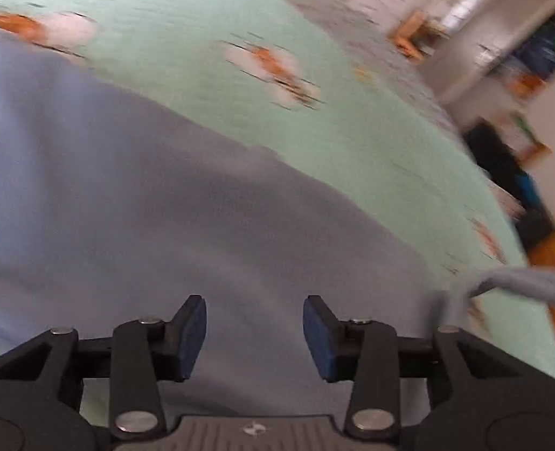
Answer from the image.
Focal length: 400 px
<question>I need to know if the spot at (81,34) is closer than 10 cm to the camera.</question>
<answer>no</answer>
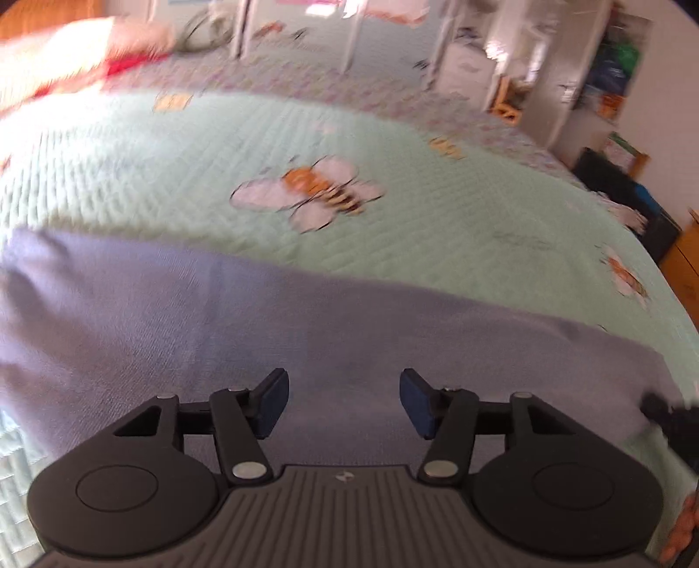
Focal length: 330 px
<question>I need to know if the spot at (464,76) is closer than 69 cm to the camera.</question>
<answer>no</answer>
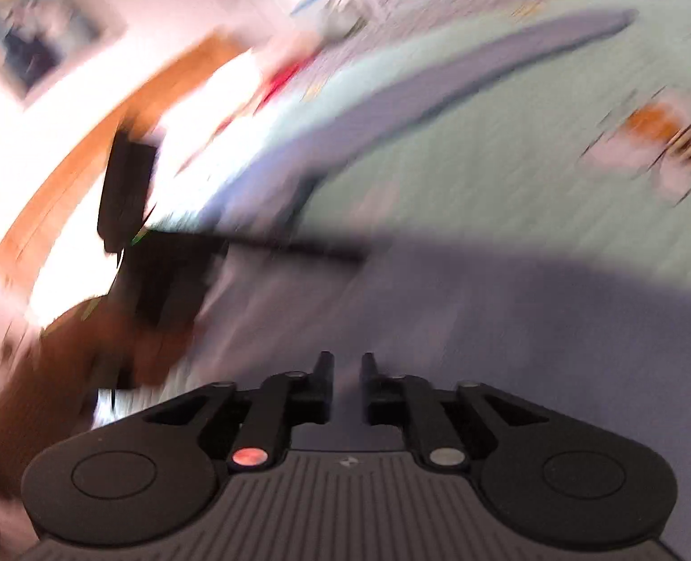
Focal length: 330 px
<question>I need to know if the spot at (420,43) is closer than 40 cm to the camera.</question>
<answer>no</answer>
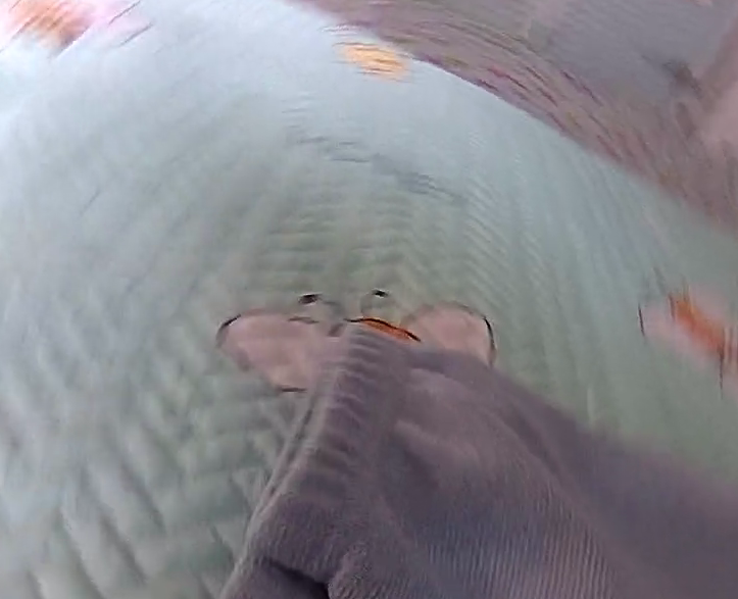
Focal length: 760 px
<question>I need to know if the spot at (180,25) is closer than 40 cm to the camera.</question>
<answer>no</answer>
